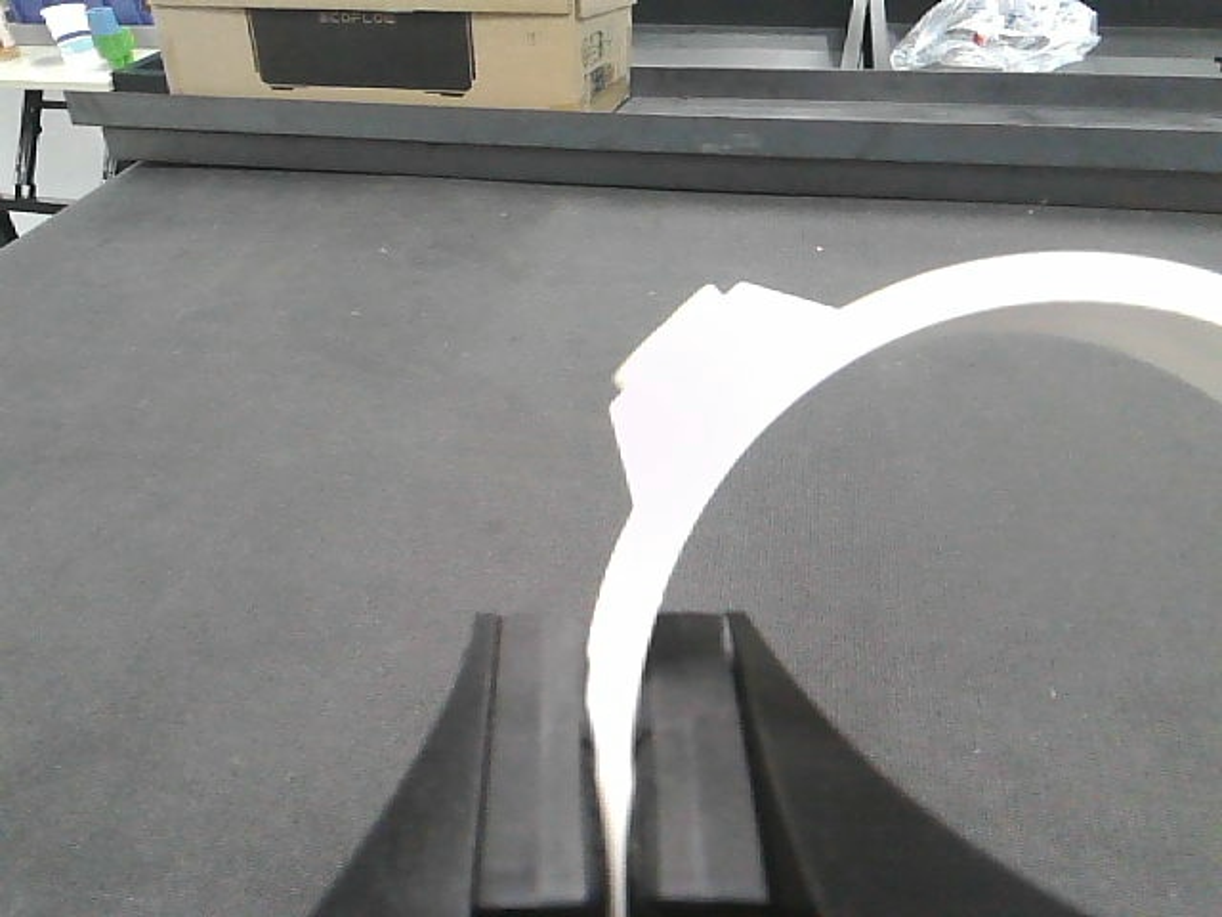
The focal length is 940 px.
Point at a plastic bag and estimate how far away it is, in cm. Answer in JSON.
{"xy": [1024, 37], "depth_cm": 144.8}
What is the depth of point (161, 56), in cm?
120.1
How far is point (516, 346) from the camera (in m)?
0.775
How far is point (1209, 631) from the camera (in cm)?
49.9
